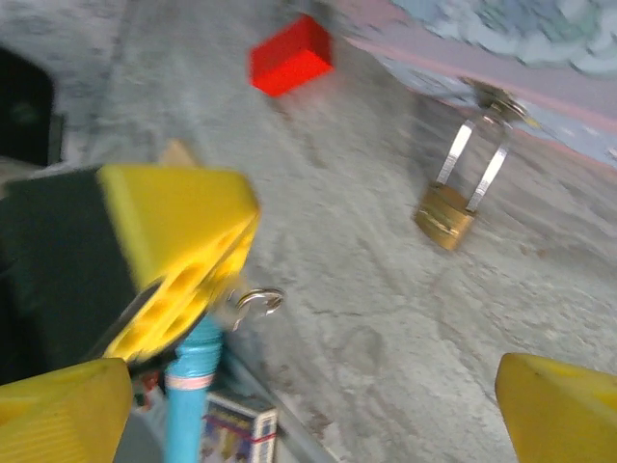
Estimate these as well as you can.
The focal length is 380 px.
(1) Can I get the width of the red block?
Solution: ~3.8 cm
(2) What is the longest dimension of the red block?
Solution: ~6.5 cm
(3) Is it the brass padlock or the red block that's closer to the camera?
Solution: The brass padlock
